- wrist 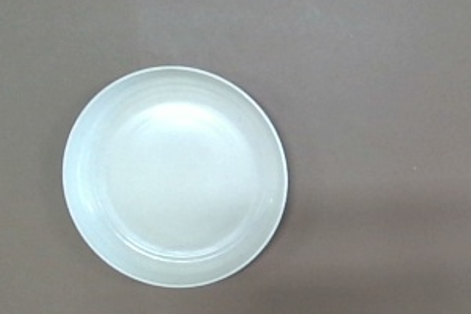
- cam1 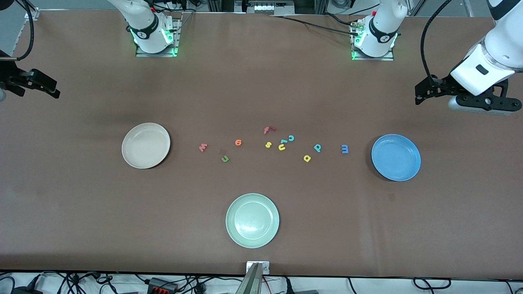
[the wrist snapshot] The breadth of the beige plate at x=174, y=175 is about twenty centimetres.
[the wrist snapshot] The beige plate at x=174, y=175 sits fifty-six centimetres from the camera.
